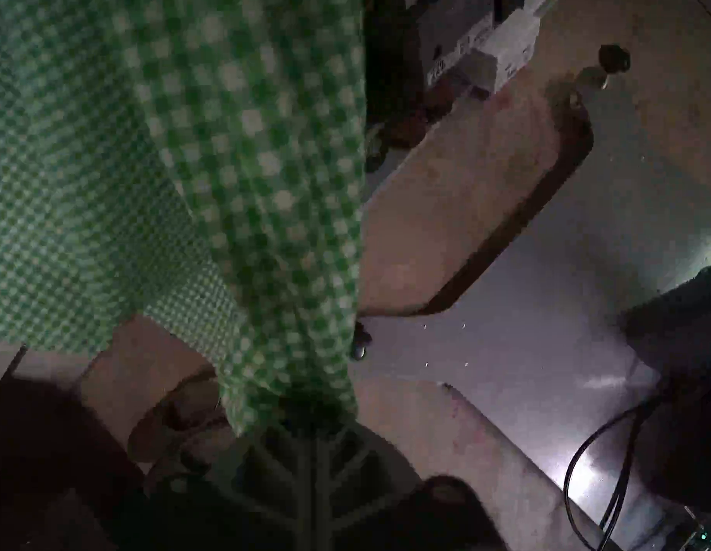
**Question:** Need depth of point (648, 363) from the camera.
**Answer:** The camera is 50.7 centimeters from point (648, 363).

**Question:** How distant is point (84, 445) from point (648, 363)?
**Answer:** Somewhere around 98.1 centimeters.

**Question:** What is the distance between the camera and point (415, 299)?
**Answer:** Around 68.9 centimeters.

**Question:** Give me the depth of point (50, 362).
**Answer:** That's 66.7 centimeters.

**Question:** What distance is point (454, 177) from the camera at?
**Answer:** About 74.5 centimeters.

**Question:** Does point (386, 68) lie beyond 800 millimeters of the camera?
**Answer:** No

